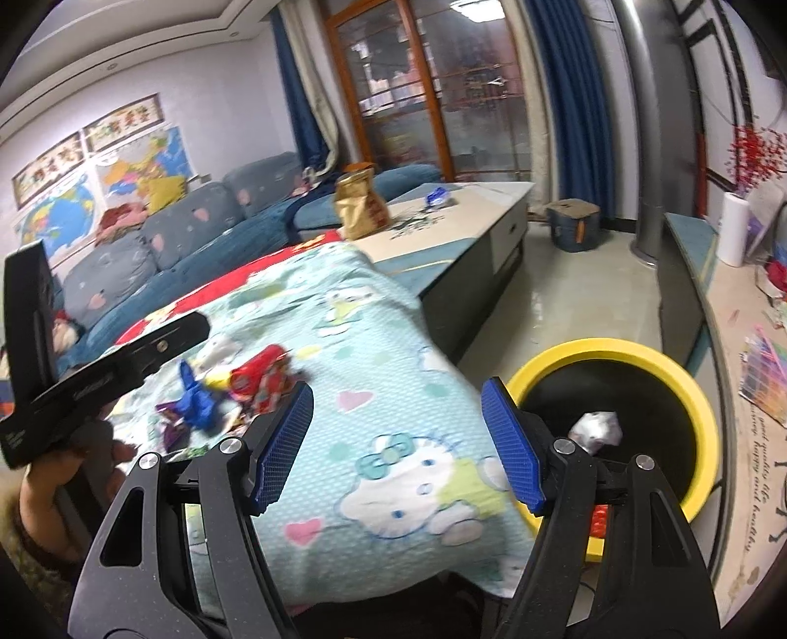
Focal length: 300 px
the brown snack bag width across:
0.178 meters
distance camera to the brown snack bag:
1.073 meters
